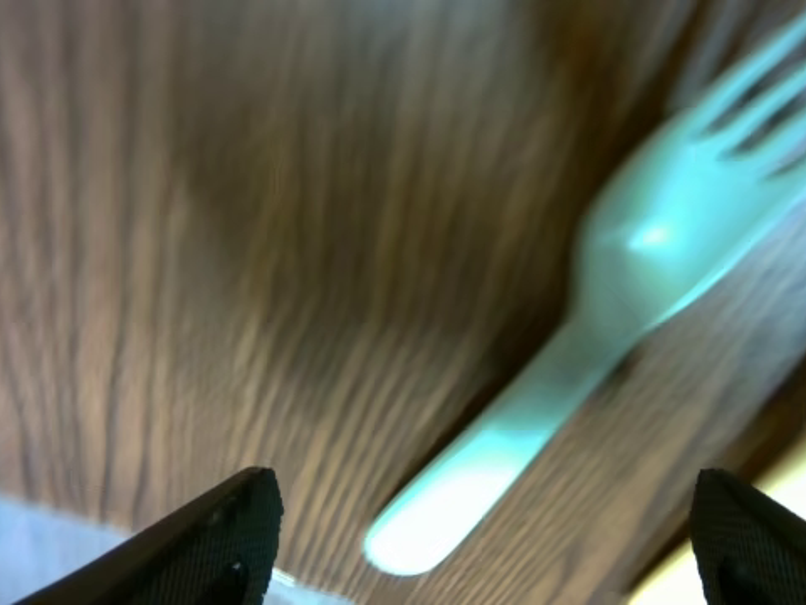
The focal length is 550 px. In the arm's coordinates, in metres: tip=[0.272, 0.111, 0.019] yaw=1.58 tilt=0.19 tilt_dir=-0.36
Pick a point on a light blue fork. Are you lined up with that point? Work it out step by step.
Light blue fork: at (701, 192)
Going straight down, the gripper lands at: (486, 386)
Offset right in the picture ≈ 0.033 m
Offset up in the picture ≈ 0.049 m
Picture right, in the arm's axes = (cos(yaw), sin(yaw)) = (cos(1.58), sin(1.58)) = (-0.009, 1.000)
Picture up, in the arm's axes = (-sin(yaw), cos(yaw)) = (-1.000, -0.009)
Move = offset right × picture right + offset up × picture up = 0.033 × (-0.009, 1.000) + 0.049 × (-1.000, -0.009) = (-0.049, 0.033) m
Goal = tip + move = (0.272, 0.111) + (-0.049, 0.033) = (0.223, 0.144) m
Length of the move = √((-0.049)² + 0.033²) = 0.059 m
Lined up (within 0.02 m)? 0.059 ≥ 0.02, so no
